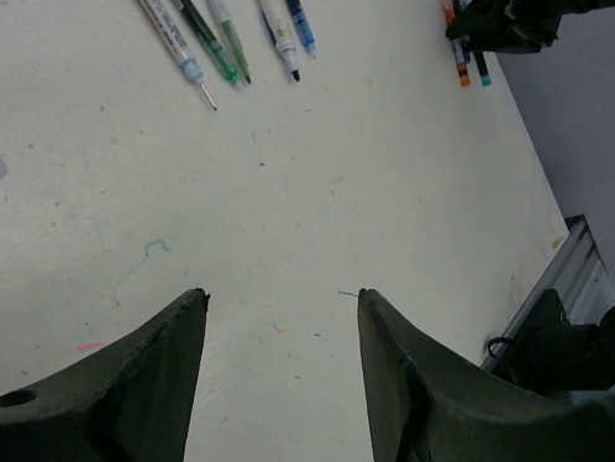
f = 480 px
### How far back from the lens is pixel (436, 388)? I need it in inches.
3 inches.

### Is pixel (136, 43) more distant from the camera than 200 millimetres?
Yes.

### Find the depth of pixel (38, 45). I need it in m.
0.25 metres.

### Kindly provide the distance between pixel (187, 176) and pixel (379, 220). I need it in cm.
17 centimetres.

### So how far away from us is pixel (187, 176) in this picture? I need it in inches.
11 inches.

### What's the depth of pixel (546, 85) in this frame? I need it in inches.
26 inches.

